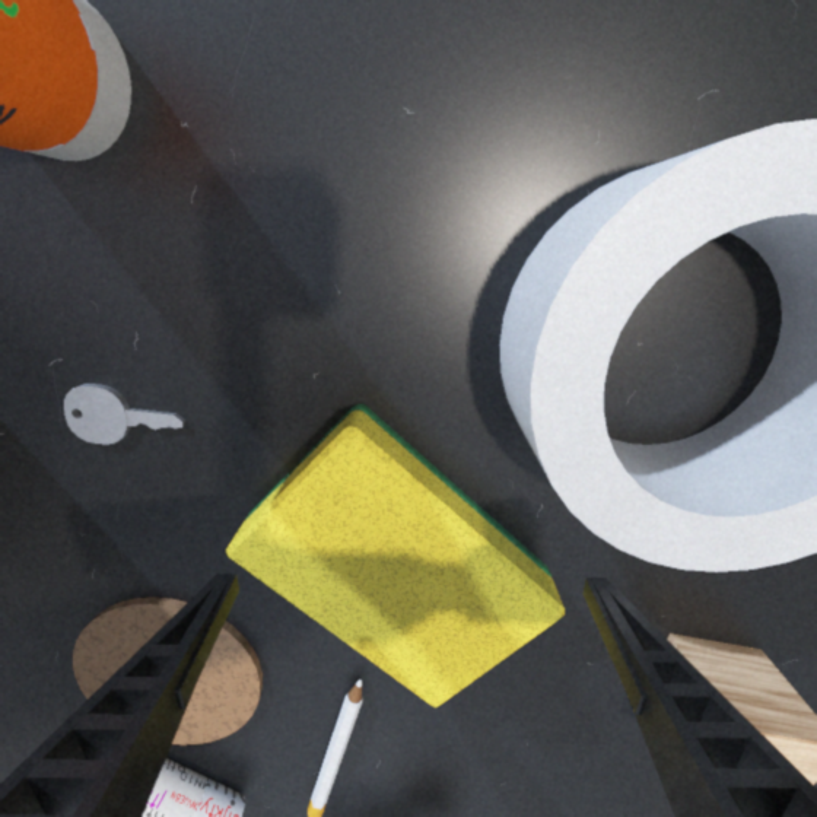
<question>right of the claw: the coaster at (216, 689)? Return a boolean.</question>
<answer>false</answer>
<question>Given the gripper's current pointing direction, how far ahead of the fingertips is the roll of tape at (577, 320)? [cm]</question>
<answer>0.9cm</answer>
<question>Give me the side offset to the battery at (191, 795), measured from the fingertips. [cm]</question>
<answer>left 10.4cm</answer>
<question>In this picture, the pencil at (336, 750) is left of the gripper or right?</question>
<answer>left</answer>
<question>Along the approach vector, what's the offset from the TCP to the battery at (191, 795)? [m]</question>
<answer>0.030m</answer>
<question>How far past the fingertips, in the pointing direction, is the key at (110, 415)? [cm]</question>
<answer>5.3cm</answer>
